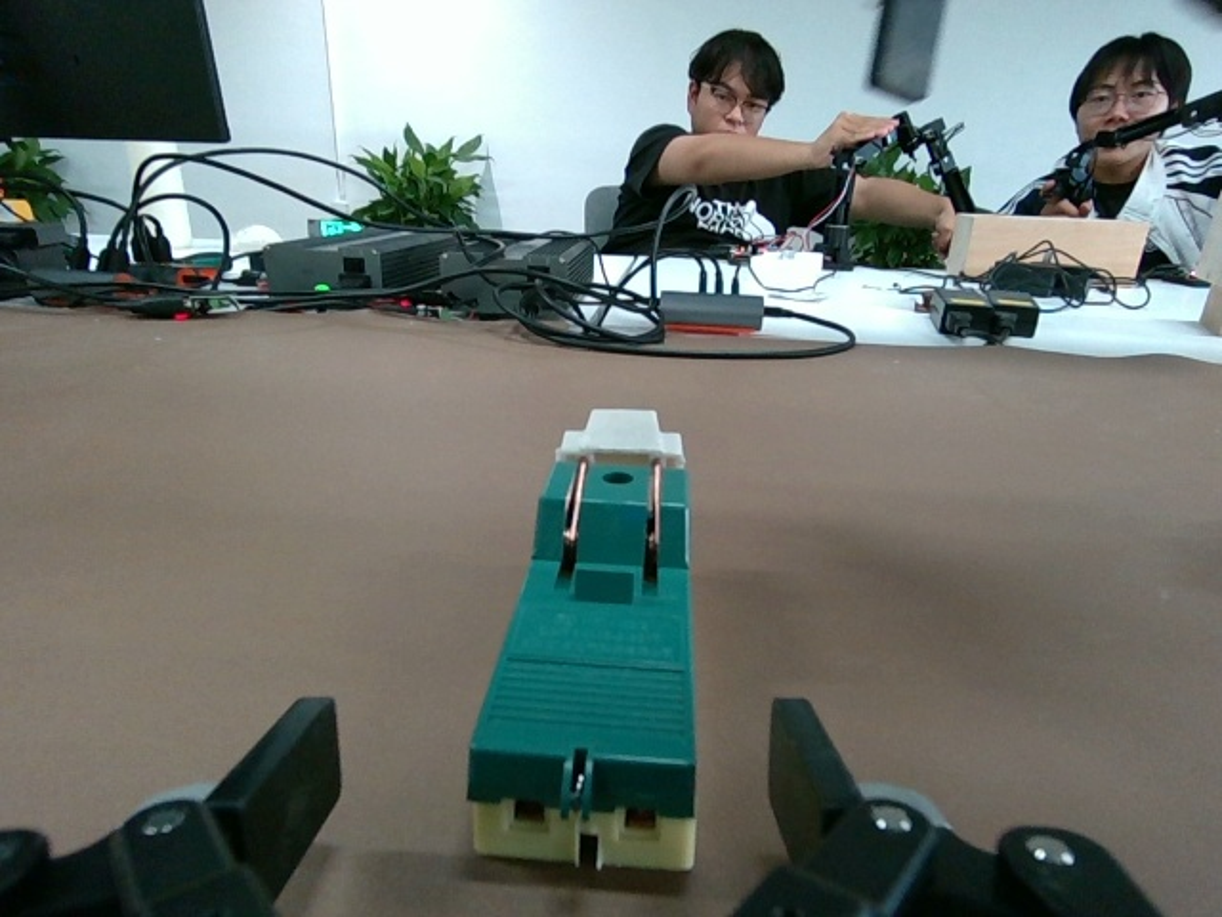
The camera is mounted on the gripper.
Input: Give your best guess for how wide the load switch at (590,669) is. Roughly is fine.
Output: 4 cm wide.
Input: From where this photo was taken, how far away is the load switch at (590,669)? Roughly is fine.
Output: It's 16 cm away.
